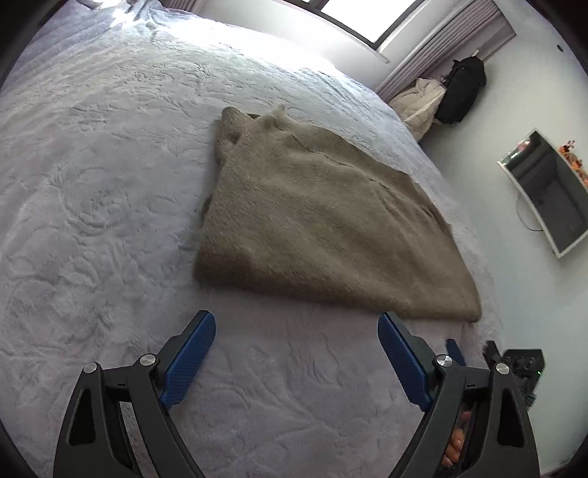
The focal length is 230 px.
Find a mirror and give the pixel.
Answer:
[547, 191]

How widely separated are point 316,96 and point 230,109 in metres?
0.318

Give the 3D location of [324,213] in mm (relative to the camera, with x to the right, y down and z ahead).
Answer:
(27, -35, 208)

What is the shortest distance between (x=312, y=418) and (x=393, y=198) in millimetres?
311

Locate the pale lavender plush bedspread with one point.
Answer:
(91,183)

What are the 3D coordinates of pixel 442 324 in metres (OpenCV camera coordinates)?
(0.182, 0.091, 0.229)

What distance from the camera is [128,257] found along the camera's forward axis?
116 mm

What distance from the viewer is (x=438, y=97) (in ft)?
3.809

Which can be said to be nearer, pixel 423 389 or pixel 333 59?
pixel 423 389

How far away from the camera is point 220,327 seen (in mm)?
123

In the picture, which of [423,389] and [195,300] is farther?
[195,300]

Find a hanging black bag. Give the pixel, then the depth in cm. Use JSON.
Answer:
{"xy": [459, 92], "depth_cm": 106.2}

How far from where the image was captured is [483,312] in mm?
318

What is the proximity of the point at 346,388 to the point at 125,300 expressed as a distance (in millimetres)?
155

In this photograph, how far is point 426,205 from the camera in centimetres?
38.6

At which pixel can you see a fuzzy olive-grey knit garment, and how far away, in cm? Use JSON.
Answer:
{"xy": [323, 221], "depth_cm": 20.2}

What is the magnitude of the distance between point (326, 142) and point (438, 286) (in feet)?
0.849

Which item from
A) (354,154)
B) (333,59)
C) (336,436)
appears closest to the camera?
(336,436)

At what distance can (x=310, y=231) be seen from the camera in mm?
185

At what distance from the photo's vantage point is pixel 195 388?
0.096 metres

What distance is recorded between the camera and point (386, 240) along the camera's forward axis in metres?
0.231
